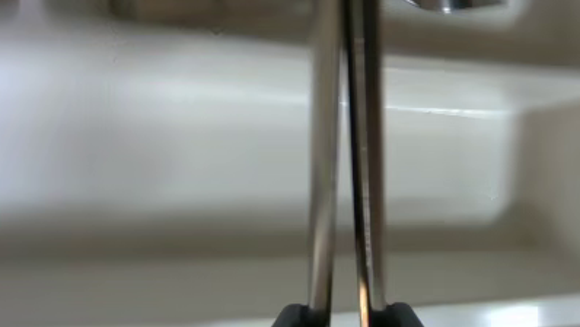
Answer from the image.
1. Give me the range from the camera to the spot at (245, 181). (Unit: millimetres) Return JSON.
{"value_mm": 222}
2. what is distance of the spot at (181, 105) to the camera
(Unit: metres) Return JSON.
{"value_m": 0.213}
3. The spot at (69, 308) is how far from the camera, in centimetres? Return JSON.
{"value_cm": 18.5}
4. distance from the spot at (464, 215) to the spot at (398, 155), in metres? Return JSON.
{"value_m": 0.050}
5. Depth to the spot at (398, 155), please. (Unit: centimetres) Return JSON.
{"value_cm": 23.3}
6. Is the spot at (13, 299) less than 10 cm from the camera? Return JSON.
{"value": false}
